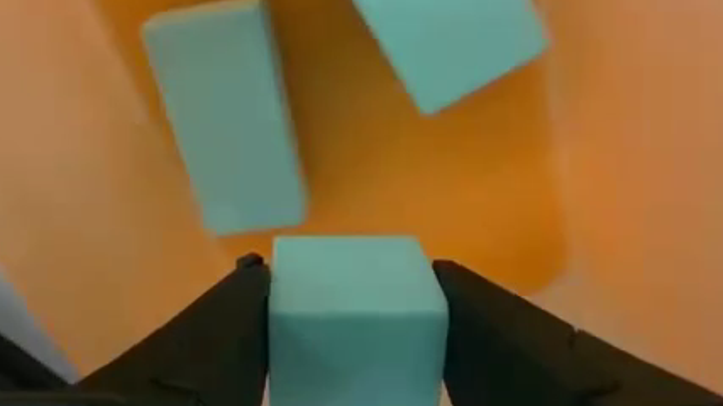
**Looking at this photo, what's the depth of the light teal block at x=358, y=334?**
The depth is 8.9 centimetres.

**Is pixel x=293, y=151 in excess of 20 centimetres from the lens?**
no

**Pick the farther one: pixel x=471, y=356 or pixel x=608, y=148.**
Pixel x=608, y=148 is more distant.

**Camera-to-pixel x=573, y=148 range?**
The depth is 16.5 centimetres.

**How far back from the lens is pixel x=149, y=88?**
About 14.4 centimetres.

**Is pixel x=681, y=163 less than 9.3 centimetres from the camera?**
no

**How far away does pixel x=654, y=112 sit from the point where this was shot?**
Close to 16.2 centimetres.

